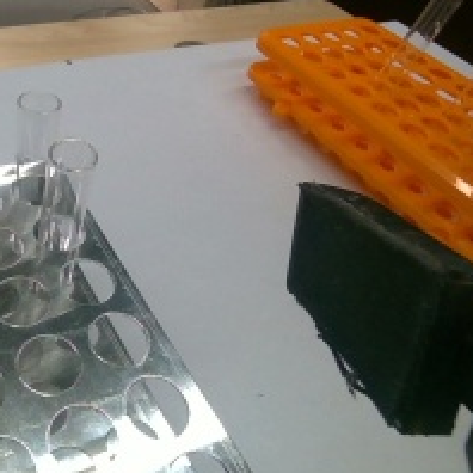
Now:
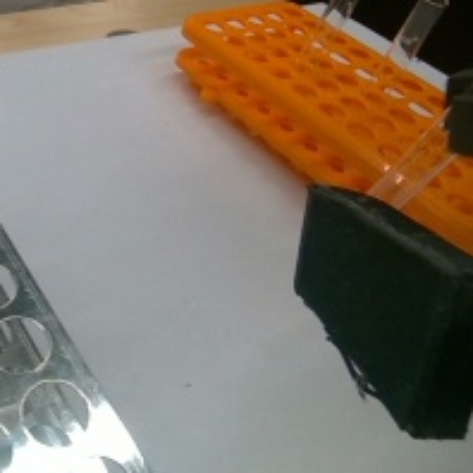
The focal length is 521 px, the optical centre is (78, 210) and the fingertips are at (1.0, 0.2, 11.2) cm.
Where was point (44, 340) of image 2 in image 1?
[143, 337]
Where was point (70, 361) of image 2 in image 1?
[168, 359]
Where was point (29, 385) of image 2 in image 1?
[131, 379]
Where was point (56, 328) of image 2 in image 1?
[153, 326]
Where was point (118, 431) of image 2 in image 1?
[217, 430]
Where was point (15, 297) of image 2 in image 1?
[113, 294]
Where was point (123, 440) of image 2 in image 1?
[222, 439]
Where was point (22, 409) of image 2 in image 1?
[126, 401]
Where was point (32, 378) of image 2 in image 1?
[133, 372]
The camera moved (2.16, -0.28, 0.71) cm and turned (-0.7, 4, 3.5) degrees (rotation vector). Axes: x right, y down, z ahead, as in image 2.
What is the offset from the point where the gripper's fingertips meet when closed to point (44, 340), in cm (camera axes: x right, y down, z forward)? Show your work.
Match in image 1: (143, 337)
Lens distortion: small
With the camera's turn undone = (143, 337) rotated by (0.7, -4, -3.5) degrees = (114, 326)
Disparity in x = 114 − 44 = 70 px
Pixels from centre = 114 − 78 = 36 px
Depth = (focal length × move right − pixels from centre × move ahead) ÷ disparity = (521 × 2.16 − 36 × 0.71) ÷ 70 = (1125.36 − 25.56) ÷ 70 = 1099.8 ÷ 70 = 15.7 cm
Right of the camera = (x − centre x) × depth ÷ focal length = (44 − 78) × 15.7 ÷ 521 = -1.0 cm
Down from the camera = (y − centre y) × depth ÷ focal length = (340 − 210) × 15.7 ÷ 521 = 3.9 cm
Offset = (right, down, depth) − fingertips = (-1.0, 3.9, 15.7) − (1.0, 0.2, 11.2) = (-2.0, 3.7, 4.5) cm
Between the fingers? no
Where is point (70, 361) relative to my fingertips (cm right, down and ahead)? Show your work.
Match in image 1: (168, 359)
Lens distortion: small
With the camera's turn undone = (168, 359) rotated by (0.7, -4, -3.5) degrees = (139, 346)
Disparity in x = 139 − 70 = 69 px
Pixels from centre = 139 − 78 = 61 px
Depth = (focal length × move right − pixels from centre × move ahead) ÷ disparity = (521 × 2.16 − 61 × 0.71) ÷ 69 = (1125.36 − 43.31) ÷ 69 = 1082.05 ÷ 69 = 15.7 cm
Right of the camera = (x − centre x) × depth ÷ focal length = (70 − 78) × 15.7 ÷ 521 = -0.2 cm
Down from the camera = (y − centre y) × depth ÷ focal length = (361 − 210) × 15.7 ÷ 521 = 4.6 cm
Offset = (right, down, depth) − fingertips = (-0.2, 4.6, 15.7) − (1.0, 0.2, 11.2) = (-1.2, 4.4, 4.5) cm
Between the fingers? no
